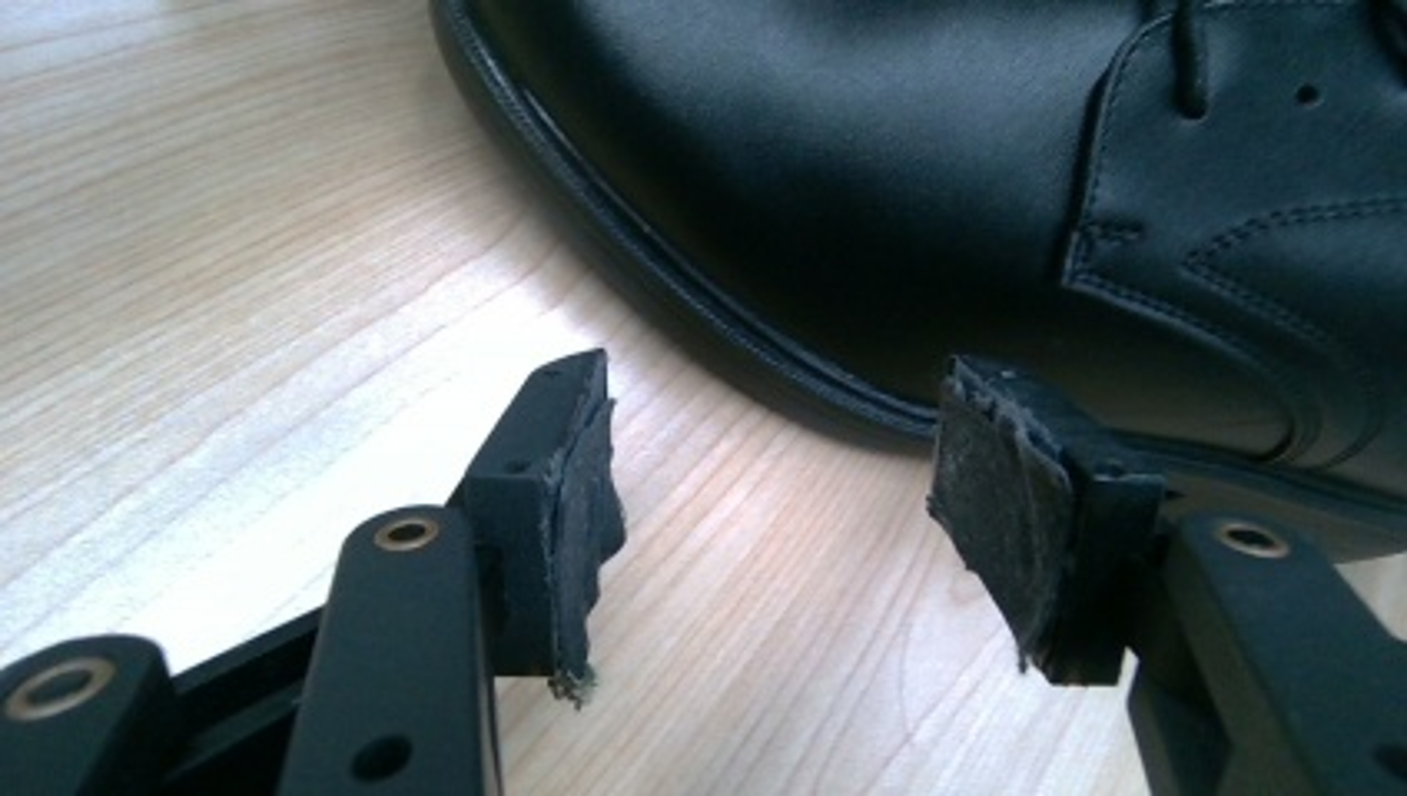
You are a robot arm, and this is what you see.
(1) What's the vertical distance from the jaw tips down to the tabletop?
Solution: approx. 1.7 inches
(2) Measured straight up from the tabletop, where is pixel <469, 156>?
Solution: approx. 0.0 inches
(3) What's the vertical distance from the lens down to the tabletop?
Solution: approx. 5.5 inches
